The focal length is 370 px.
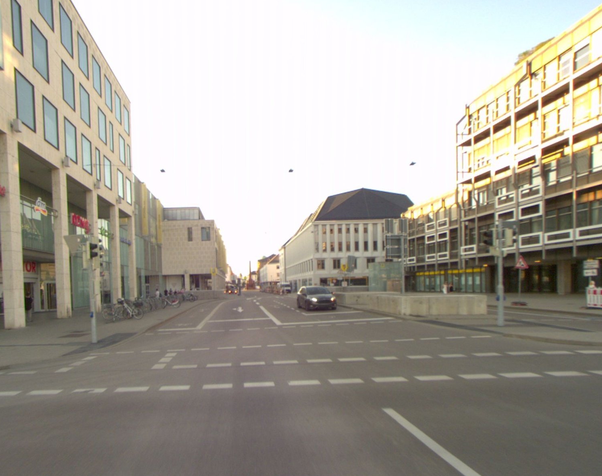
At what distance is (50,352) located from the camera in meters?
9.65

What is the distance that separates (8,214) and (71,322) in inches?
257

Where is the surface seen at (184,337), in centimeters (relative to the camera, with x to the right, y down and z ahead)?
(-445, 370, 1294)

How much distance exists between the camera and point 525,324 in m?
14.4

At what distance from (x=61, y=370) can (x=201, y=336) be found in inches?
235

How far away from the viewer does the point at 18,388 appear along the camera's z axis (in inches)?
230

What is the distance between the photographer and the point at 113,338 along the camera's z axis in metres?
12.6

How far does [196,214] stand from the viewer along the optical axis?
69.4m

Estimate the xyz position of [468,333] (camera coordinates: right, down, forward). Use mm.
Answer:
(4918, 2959, 11813)

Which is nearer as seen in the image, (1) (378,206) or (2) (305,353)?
(2) (305,353)

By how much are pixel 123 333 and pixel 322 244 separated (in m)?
57.1

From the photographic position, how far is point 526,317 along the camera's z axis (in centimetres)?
1754

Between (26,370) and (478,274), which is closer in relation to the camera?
(26,370)

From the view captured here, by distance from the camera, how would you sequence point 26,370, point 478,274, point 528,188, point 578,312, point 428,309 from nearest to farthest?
point 26,370 → point 428,309 → point 578,312 → point 528,188 → point 478,274

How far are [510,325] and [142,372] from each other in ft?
41.9

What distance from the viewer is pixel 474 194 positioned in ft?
144

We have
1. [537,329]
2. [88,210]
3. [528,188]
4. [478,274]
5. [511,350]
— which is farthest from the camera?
[478,274]

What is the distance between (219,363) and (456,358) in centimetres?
522

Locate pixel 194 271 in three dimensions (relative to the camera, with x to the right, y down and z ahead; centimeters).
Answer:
(-1995, 612, 6495)

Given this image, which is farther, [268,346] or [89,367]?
[268,346]

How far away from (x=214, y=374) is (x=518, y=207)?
118ft

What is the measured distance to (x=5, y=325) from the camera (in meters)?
16.6

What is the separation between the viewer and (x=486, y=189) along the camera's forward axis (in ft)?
139
